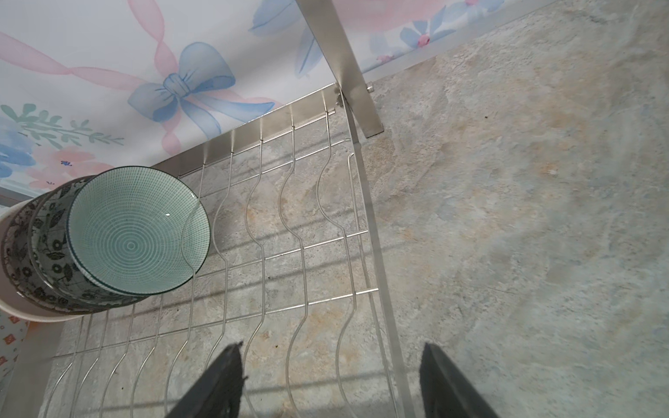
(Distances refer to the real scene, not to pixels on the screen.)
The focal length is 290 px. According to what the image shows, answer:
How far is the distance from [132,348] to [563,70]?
50.0 centimetres

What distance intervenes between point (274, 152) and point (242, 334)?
188mm

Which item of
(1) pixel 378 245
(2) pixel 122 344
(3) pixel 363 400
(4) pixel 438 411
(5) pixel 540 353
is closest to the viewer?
(4) pixel 438 411

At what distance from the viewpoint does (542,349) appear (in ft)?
0.628

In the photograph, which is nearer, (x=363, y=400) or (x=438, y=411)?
(x=438, y=411)

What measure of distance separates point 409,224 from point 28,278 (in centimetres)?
31.8

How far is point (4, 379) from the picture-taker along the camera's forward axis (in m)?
0.396

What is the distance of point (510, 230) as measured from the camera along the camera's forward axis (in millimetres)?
221

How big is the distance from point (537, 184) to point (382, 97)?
16.8 centimetres

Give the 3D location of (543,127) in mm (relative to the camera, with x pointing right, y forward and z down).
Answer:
(171, 237, -63)

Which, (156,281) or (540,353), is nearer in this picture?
(540,353)

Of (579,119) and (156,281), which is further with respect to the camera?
(156,281)

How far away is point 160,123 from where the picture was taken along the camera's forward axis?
0.393 meters

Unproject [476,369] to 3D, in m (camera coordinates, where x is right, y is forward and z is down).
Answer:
(0.095, 0.201, 0.100)

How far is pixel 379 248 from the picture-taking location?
0.839ft

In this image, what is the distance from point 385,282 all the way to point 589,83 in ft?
0.739

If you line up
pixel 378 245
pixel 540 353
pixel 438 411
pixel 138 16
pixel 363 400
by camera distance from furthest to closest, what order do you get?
pixel 138 16 > pixel 378 245 > pixel 363 400 > pixel 540 353 > pixel 438 411

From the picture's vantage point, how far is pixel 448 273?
8.98 inches

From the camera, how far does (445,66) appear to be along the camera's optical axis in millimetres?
295

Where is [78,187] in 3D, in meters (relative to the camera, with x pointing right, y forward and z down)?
(-0.221, 0.247, -0.018)

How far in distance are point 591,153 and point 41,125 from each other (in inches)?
23.62

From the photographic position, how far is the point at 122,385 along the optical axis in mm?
313

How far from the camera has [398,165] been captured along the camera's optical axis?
277 mm
